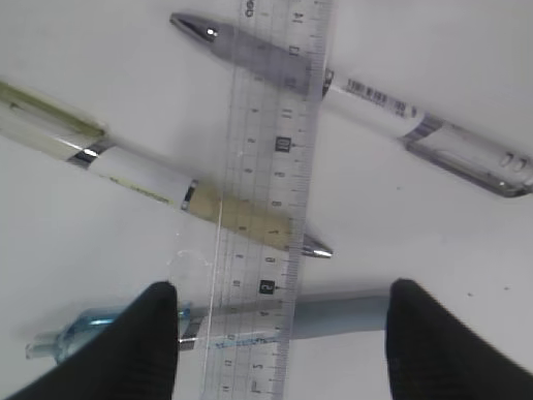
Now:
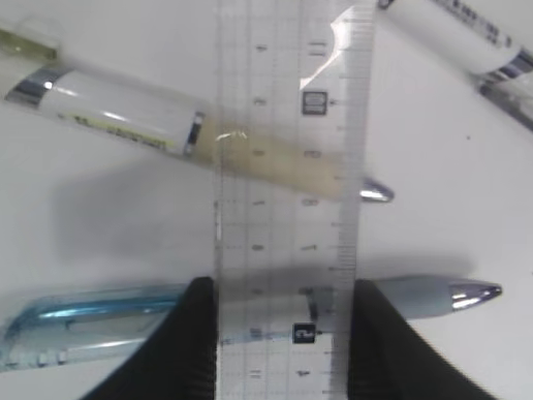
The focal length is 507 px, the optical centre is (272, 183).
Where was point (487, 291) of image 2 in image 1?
hidden
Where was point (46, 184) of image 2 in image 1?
[95, 221]
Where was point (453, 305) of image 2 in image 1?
hidden
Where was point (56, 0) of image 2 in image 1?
[102, 97]
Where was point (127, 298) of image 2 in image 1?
hidden
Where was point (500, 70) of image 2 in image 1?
[415, 132]
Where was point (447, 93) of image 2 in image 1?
[382, 150]
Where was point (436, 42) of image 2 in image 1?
[364, 116]
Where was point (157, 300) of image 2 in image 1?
hidden
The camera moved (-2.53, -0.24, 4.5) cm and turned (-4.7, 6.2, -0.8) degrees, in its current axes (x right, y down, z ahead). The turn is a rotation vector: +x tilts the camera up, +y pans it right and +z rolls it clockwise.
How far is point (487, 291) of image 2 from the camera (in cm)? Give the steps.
Match in image 1: hidden, so can't triangulate
Estimated depth ≈ 14.3 cm
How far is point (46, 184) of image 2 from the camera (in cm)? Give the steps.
Match in image 1: (95, 221)
Lens distortion: small
Without the rotation = (95, 221) rotated by (4.7, -6.2, 0.8) degrees = (31, 177)
Disparity in x = 31 − 46 = -15 px
Pixels from centre = 31 − 272 = -241 px
Depth = (focal length × move right − pixels from centre × move ahead) / disparity = (507 × (-2.53) − (-241) × 4.5) / (-15) = (-1282.71 − (-1084.5)) / (-15) = -198.21 / (-15) = 13.2 cm
